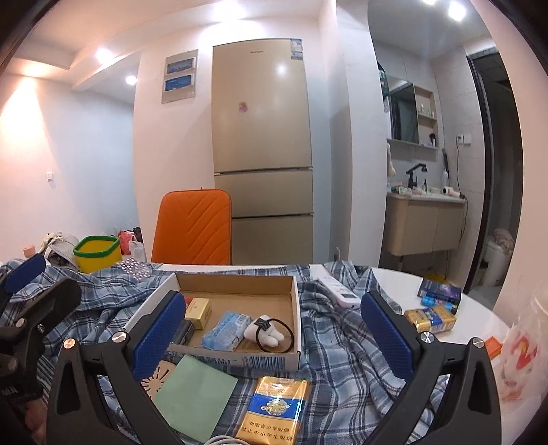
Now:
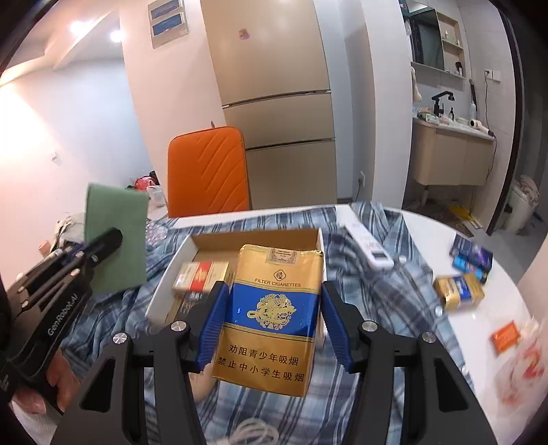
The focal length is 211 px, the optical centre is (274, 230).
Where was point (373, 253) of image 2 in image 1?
[343, 295]
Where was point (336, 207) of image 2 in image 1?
[310, 266]
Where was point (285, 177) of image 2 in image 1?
[264, 248]
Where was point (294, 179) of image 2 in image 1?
[272, 251]
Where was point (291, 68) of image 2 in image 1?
[279, 145]
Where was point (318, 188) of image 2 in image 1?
[294, 261]
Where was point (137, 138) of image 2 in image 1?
[127, 190]
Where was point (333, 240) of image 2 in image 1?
[306, 288]
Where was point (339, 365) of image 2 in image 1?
[315, 385]
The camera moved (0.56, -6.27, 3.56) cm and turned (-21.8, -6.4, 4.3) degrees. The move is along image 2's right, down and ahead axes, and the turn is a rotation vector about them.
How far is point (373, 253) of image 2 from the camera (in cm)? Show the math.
Same point in image 1: (343, 295)
Lens distortion: too large to triangulate
Estimated depth: about 28.5 cm
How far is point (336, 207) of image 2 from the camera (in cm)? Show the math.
Same point in image 1: (310, 266)
Lens distortion: small
Corrected for the turn = (310, 266) rotated by (21.8, 6.4, -4.3) degrees = (335, 181)
Parallax in y = 181 - 207 = -26 px
Pixels from centre = 181 - 230 = -49 px
Depth = (focal length * move down - pixels from centre * move ahead) / parallax = (211 * (-6.27) - (-49) * 3.56) / (-26) = (-1322.97 - (-174.44)) / (-26) = -1148.53 / (-26) = 44.2 cm
